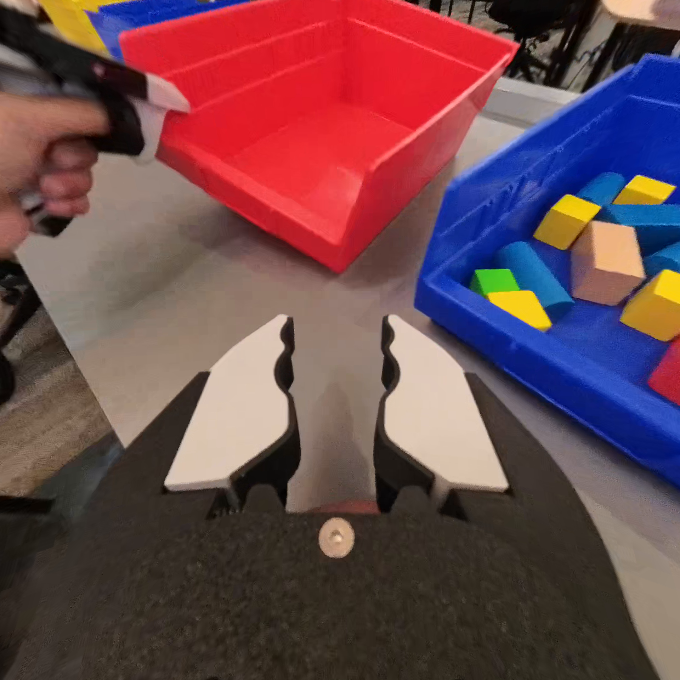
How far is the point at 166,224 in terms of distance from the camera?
29.9cm

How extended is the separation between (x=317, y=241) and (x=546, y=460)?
7.24 inches

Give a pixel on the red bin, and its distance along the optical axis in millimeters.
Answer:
(312, 147), 334 millimeters

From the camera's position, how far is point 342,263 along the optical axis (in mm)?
220

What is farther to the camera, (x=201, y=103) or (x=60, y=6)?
(x=60, y=6)

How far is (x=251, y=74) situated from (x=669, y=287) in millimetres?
391

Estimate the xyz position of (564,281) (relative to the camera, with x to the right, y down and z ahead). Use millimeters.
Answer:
(185, -48, 235)

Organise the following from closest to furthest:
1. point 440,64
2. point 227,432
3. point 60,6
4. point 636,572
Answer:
point 227,432
point 636,572
point 440,64
point 60,6

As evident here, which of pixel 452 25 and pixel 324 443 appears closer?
pixel 324 443

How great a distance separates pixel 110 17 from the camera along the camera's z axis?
0.58 meters

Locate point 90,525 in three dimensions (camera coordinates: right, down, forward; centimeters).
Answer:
(-4.7, 3.5, 5.4)

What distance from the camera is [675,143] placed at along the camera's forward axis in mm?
249

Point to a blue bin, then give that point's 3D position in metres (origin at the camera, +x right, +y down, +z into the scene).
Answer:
[515, 206], at (0.128, -0.098, 0.208)

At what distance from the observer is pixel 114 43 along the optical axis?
61.9 cm

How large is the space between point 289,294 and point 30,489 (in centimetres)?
109.9

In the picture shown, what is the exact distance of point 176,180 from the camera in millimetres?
347

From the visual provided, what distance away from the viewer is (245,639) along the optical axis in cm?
3.9

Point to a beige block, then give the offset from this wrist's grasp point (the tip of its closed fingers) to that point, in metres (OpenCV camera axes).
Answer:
(607, 261), offset (0.190, -0.046, 0.059)

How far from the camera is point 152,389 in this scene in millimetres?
194

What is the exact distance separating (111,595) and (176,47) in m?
0.34
